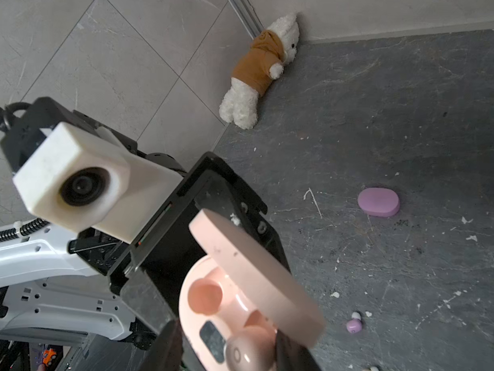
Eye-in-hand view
Operator: How far do I need to slide sideways to line up with the peach oval charging case at (228, 300)?
Robot: left: 0.2 centimetres
Operator: how do i move the hand so it points straight at the peach earbud at (250, 348), left/right and up/down
Robot: right: 0.6 centimetres, down: 0.4 centimetres
Operator: Along the approach direction, how far is the peach oval charging case at (228, 300) past the fingertips?
Robot: 1.6 centimetres
Operator: From the camera, how far is the peach earbud at (250, 348)?
Robot: 9.4 centimetres
